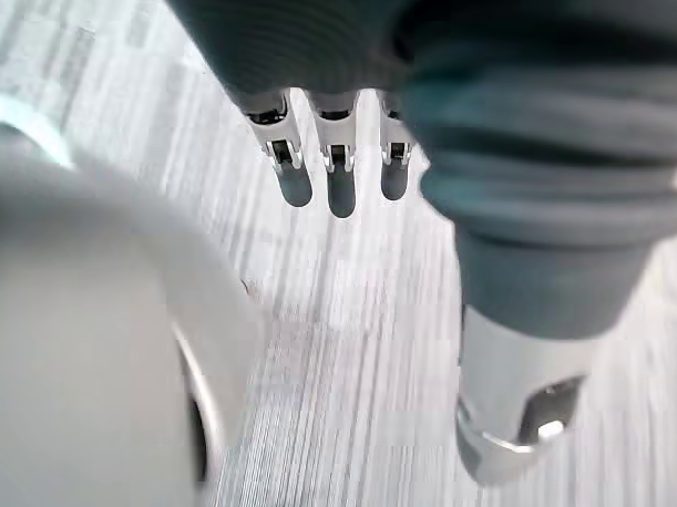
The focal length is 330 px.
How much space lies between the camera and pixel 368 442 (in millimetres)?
548

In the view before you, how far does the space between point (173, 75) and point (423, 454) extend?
743mm

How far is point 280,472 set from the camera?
48.5 cm

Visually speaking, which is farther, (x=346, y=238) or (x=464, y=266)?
(x=346, y=238)

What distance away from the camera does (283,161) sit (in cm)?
14.7

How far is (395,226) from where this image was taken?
0.644 meters

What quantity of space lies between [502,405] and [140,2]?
67.7 cm

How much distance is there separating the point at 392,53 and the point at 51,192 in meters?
0.272

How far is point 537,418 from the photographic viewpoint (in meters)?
0.071

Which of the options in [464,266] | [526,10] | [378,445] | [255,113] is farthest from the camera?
[378,445]

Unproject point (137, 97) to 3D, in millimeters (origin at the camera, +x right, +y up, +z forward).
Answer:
(-279, 217, 486)

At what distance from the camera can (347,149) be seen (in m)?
0.144

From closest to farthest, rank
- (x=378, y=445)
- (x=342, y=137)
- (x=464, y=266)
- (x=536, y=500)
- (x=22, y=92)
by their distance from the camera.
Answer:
(x=464, y=266), (x=342, y=137), (x=22, y=92), (x=378, y=445), (x=536, y=500)

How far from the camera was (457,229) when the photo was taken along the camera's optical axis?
0.192ft

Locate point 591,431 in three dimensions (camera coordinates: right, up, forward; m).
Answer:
(0.632, -0.445, 0.797)

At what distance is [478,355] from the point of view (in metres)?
0.067

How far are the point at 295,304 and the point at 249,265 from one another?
95 millimetres

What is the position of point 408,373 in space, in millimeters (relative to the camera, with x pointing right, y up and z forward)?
(129, -220, 601)

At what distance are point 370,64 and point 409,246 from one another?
0.604 meters

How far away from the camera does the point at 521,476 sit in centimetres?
67.4

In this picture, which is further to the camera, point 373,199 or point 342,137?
point 373,199

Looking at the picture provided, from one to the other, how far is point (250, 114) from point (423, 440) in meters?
0.644
